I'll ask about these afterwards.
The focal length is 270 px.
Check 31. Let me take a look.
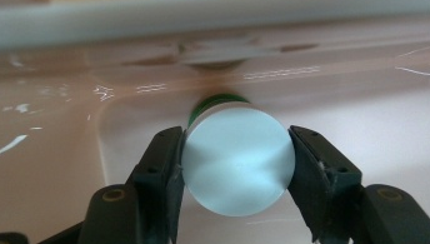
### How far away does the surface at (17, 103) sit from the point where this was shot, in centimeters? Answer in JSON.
{"result_cm": 13.8}

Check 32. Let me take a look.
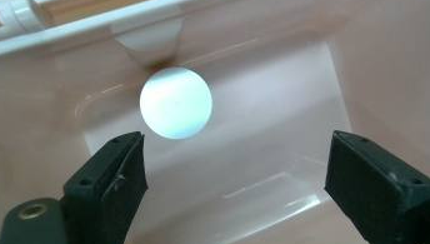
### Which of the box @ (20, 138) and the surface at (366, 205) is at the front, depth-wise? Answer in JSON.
{"result": "surface at (366, 205)"}

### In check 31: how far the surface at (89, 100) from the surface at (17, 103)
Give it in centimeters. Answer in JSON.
{"result_cm": 3.6}

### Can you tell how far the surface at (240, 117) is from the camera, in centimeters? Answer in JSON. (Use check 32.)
{"result_cm": 21.5}

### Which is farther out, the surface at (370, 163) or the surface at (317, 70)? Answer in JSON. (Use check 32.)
{"result": "surface at (317, 70)"}

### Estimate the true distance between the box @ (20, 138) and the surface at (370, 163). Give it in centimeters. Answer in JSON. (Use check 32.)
{"result_cm": 13.6}

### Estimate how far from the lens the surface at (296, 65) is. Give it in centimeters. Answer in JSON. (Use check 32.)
{"result_cm": 22.1}

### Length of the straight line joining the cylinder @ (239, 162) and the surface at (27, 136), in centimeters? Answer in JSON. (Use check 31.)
{"result_cm": 11.7}

